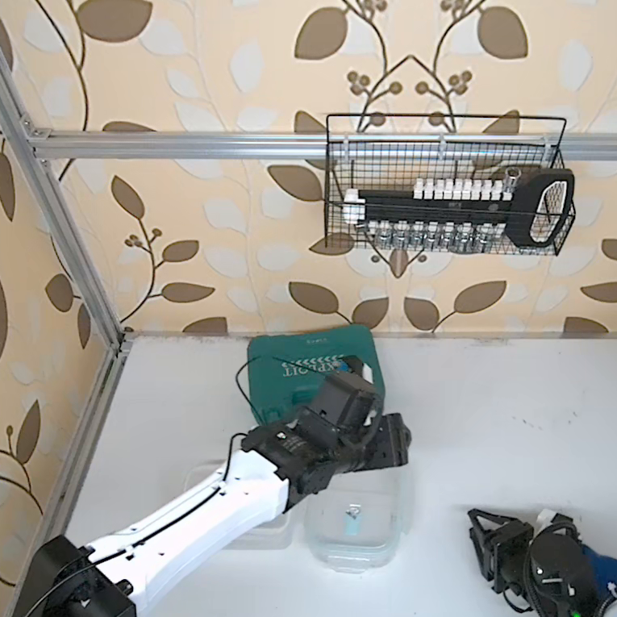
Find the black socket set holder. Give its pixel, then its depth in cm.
(439, 216), 86.6 cm
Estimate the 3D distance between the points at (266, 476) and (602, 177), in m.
0.791
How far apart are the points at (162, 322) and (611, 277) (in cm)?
91.2
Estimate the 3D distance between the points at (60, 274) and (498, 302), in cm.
83.6
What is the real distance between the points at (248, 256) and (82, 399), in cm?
44.1
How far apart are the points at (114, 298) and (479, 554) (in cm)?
86.5
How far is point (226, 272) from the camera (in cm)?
115.0
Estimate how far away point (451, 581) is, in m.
0.914
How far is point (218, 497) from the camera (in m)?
0.524
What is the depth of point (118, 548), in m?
0.459
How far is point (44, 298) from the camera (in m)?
1.036
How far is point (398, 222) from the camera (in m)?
0.871
